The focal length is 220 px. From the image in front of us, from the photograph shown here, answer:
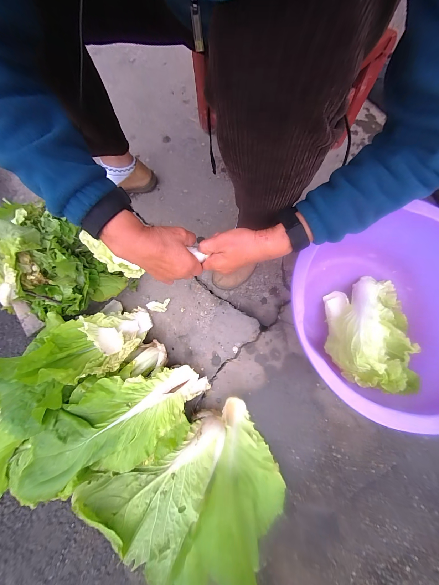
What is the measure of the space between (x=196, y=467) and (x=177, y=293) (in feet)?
1.21

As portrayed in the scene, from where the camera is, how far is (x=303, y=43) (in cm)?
14.3

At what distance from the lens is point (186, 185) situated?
65.2 centimetres

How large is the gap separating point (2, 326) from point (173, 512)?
862 mm

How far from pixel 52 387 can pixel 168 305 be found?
28.2 centimetres

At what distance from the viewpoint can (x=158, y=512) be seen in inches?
15.21

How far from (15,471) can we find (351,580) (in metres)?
0.85

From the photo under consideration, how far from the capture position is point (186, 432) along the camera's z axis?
1.502 feet

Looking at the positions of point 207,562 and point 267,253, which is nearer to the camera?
point 267,253

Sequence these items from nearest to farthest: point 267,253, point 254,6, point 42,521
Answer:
point 254,6, point 267,253, point 42,521

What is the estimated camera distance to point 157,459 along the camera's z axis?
43.3cm

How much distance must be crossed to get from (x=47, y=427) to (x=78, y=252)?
0.35 metres

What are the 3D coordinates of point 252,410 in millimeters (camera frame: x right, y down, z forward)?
(78, 274, 521)

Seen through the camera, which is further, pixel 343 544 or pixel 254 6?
pixel 343 544

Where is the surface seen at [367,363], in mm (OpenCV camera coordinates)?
(281, 134, 425)

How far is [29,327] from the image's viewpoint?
0.51 m

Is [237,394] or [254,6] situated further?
[237,394]

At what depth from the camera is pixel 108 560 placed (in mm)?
667

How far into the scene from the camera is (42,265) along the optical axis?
1.525 ft

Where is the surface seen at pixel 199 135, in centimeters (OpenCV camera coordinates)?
(-6.1, -47.5, 67.4)

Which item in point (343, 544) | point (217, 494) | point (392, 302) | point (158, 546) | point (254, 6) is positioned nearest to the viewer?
point (254, 6)

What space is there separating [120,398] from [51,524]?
65.4 cm

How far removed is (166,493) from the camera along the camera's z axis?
1.317 feet
